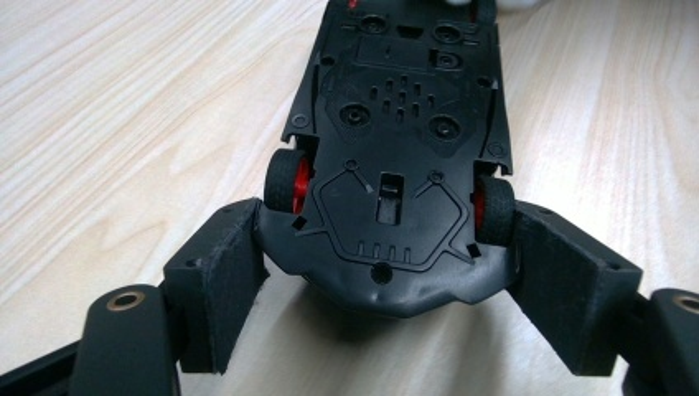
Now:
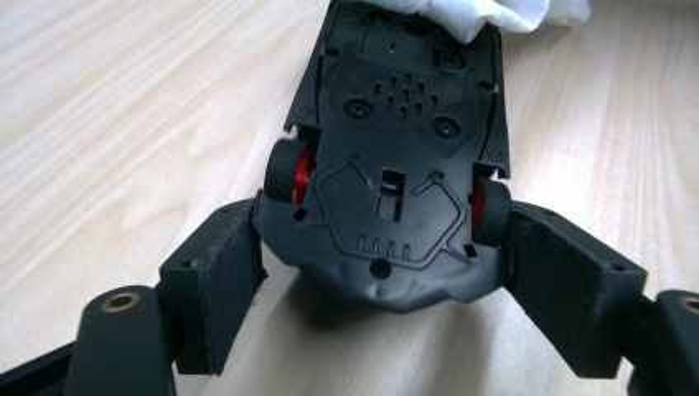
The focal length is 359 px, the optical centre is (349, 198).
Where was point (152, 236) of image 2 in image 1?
[131, 254]
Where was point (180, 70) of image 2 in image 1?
[166, 90]
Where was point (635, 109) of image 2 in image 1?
[627, 105]
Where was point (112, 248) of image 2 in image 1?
[93, 266]
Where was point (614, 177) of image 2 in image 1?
[601, 178]
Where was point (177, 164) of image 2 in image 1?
[158, 182]
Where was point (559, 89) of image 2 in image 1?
[545, 89]
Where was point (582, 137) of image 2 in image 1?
[568, 138]
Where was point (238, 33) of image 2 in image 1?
[222, 51]
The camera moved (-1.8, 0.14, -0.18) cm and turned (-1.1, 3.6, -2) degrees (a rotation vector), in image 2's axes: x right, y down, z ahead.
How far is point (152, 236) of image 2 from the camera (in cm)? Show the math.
Same point in image 1: (131, 254)
Lens distortion: small
Corrected for the turn = (131, 254) rotated by (1.1, -3.6, 2) degrees = (98, 241)
Disparity in x = 98 - 152 = -54 px
Pixels from centre = 98 - 349 = -251 px
Depth = (focal length * move right - pixels from centre * move ahead) / disparity = (359 * (-1.8) - (-251) * (-0.18)) / (-54) = (-646.2 - 45.18) / (-54) = -691.38 / (-54) = 12.8 cm
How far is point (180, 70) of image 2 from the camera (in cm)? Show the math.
Same point in image 1: (166, 90)
Lens distortion: small
Corrected for the turn = (166, 90) rotated by (1.1, -3.6, 2) degrees = (140, 72)
Disparity in x = 140 - 180 = -40 px
Pixels from centre = 140 - 349 = -209 px
Depth = (focal length * move right - pixels from centre * move ahead) / disparity = (359 * (-1.8) - (-209) * (-0.18)) / (-40) = (-646.2 - 37.62) / (-40) = -683.82 / (-40) = 17.1 cm
